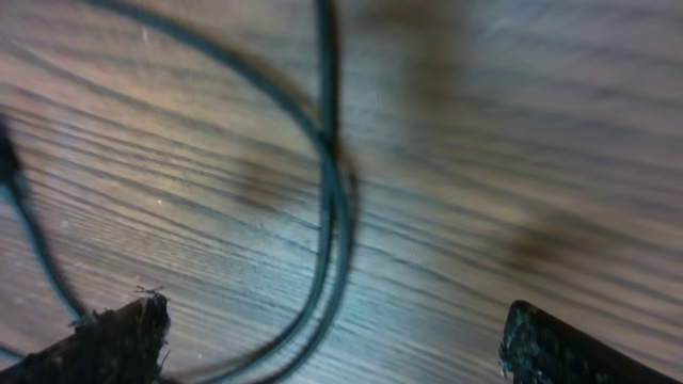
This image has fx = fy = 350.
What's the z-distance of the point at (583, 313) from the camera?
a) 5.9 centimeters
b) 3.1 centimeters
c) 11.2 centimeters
c
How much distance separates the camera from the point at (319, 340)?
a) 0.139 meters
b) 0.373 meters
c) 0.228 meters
a
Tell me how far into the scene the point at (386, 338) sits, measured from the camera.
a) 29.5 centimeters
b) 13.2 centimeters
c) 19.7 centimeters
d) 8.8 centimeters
b
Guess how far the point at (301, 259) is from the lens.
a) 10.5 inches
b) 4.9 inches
b
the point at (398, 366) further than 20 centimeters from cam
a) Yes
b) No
b
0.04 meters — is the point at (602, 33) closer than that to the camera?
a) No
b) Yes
a
